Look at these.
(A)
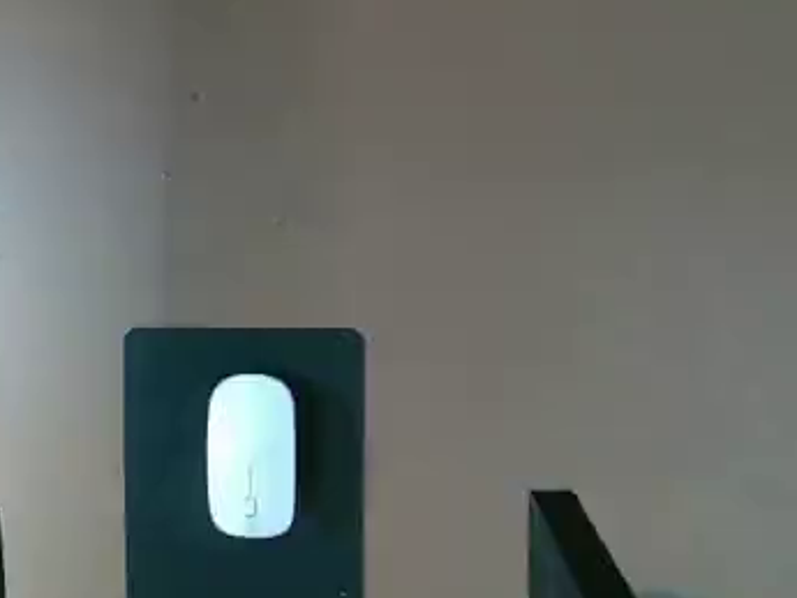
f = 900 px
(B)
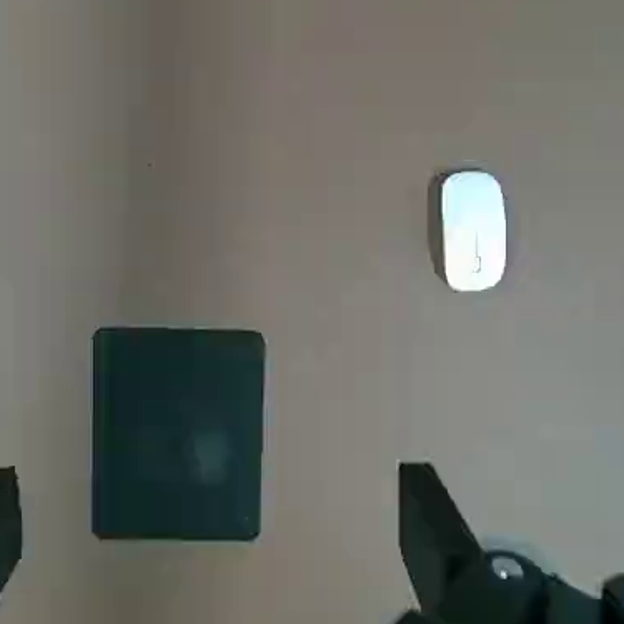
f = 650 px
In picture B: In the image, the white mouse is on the right.
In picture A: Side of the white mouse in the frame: left.
